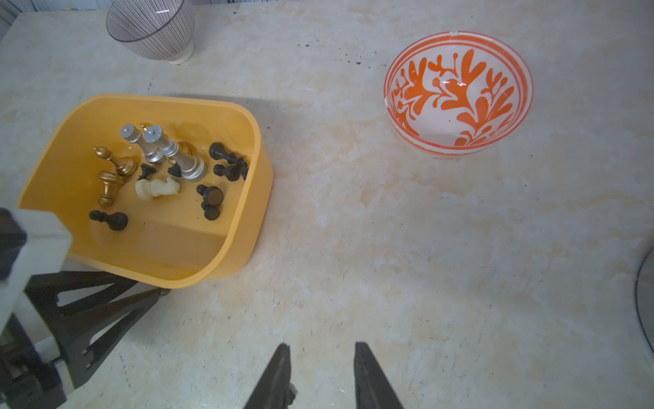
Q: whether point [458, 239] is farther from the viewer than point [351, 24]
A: No
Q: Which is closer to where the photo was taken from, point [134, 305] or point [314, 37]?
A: point [134, 305]
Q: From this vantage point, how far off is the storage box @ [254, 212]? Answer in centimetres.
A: 21.5
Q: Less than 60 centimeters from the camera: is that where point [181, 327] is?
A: Yes
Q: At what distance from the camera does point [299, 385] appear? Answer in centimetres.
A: 20.1
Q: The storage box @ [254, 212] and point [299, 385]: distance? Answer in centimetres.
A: 14.9
